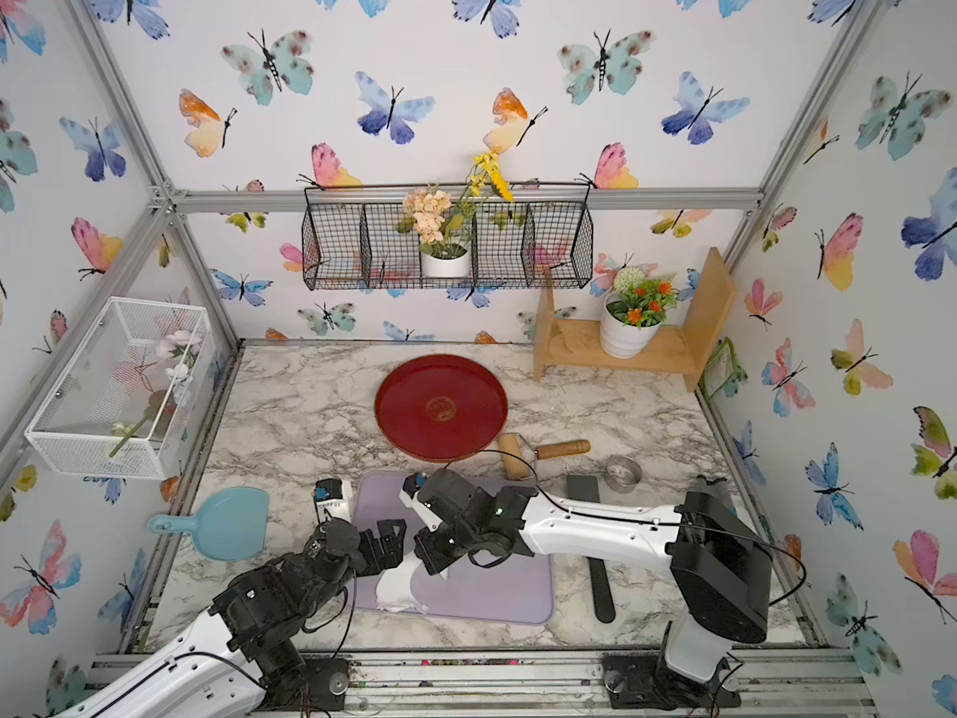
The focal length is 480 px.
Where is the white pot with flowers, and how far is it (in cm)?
(442, 262), 93.4 cm
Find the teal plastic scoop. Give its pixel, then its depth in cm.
(229, 523), 93.4 cm
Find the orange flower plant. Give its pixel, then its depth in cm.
(643, 301), 99.6 cm
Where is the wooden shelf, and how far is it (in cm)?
(682, 350), 112.1 cm
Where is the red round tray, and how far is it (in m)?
(439, 407), 1.102 m
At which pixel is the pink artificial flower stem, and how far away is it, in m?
(177, 345), 0.777 m
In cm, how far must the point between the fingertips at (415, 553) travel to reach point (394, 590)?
8.6
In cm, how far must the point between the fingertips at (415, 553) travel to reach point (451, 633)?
14.4
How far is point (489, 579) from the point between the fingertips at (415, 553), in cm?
15.0
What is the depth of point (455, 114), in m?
0.865
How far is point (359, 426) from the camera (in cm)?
108.1
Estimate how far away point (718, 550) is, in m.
0.505
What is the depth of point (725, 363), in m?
1.114
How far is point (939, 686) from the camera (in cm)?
63.5
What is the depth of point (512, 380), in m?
1.164
